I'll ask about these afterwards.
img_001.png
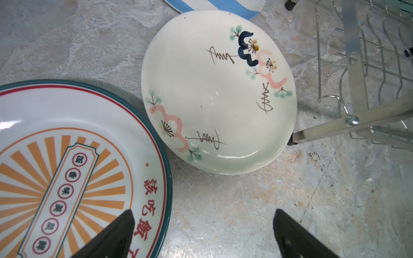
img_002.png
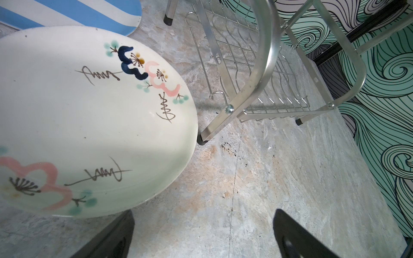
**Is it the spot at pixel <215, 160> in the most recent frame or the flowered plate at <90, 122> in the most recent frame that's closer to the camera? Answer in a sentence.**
The flowered plate at <90, 122> in the most recent frame sits closer.

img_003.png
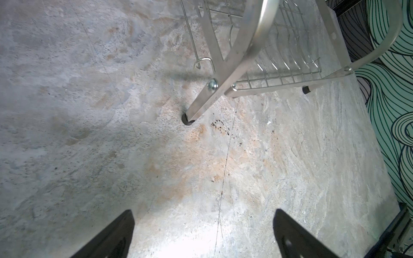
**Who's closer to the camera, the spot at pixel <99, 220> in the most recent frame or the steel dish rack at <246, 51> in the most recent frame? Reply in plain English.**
Looks like the steel dish rack at <246, 51> in the most recent frame.

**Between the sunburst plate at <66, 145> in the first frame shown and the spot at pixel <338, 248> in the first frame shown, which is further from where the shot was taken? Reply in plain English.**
Farther: the spot at pixel <338, 248> in the first frame shown

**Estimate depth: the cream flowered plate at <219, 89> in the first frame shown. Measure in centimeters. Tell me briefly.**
Maybe 19.0 cm.

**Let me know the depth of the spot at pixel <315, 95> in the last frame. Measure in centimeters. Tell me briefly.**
Close to 36.1 cm.

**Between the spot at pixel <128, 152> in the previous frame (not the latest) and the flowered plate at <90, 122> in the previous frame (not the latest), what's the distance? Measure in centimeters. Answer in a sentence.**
They're about 4.8 cm apart.

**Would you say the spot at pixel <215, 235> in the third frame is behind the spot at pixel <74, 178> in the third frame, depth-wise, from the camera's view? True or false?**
True.

